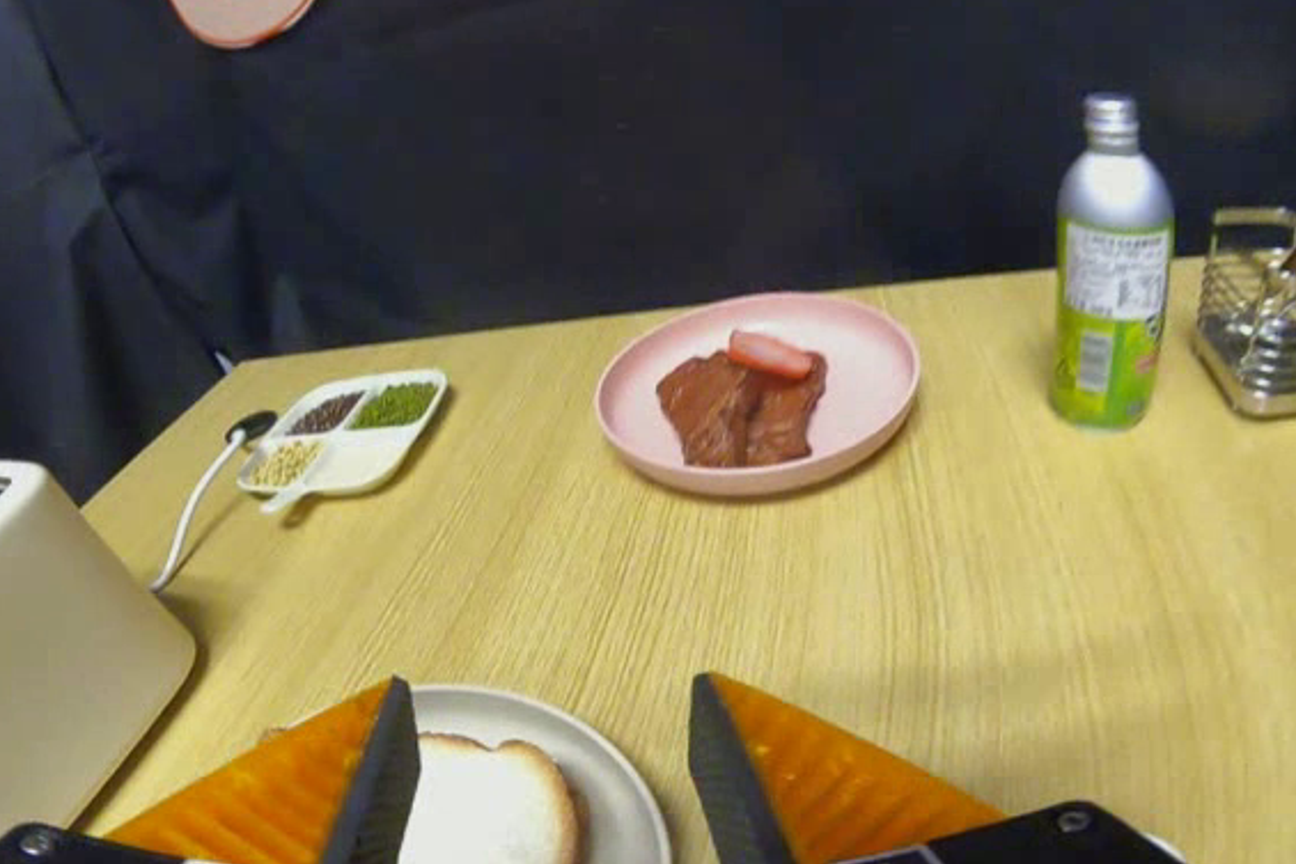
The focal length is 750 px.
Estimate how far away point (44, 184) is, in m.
0.859
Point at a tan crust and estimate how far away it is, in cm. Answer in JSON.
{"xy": [482, 837], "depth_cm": 21.5}
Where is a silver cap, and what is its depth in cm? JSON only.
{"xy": [1111, 118], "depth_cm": 24.8}
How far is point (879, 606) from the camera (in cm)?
29.3
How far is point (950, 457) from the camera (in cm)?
35.8
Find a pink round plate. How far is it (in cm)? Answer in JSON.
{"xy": [870, 393], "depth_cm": 42.5}
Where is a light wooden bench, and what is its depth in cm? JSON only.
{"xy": [1120, 606], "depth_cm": 23.4}
